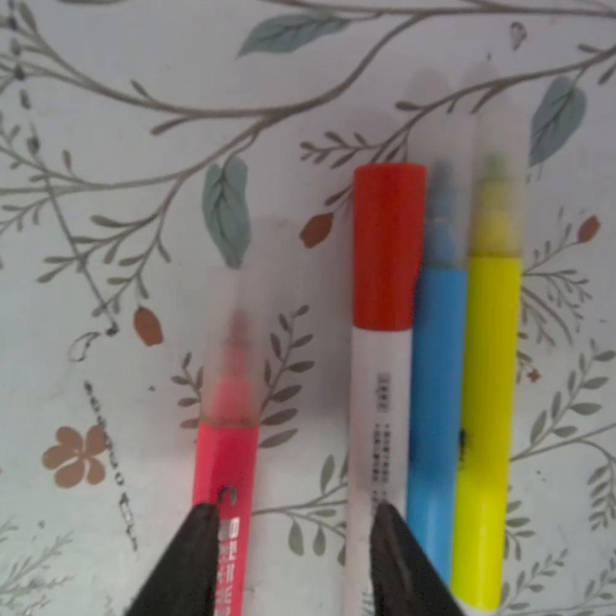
Across the image, toward the red cap at pixel x=386, y=185, which way does the yellow pen at pixel x=480, y=412 need to go? Left or right?
=> left
For a robot that picked up the blue pen at pixel x=439, y=305, which way would it carry it to reach the pink pen at pixel x=228, y=430, left or right in the frame?
=> left
Assess: is the yellow pen at pixel x=480, y=412 narrow enough for a finger spread of 0.029 metres?
=> yes
To get the red cap at pixel x=386, y=185 onto the blue pen at pixel x=439, y=305, is the required image direction down or up?
=> down
Which way does the yellow pen at pixel x=480, y=412 have to go in the picture to reach the red cap at pixel x=386, y=185? Up or down?
=> up
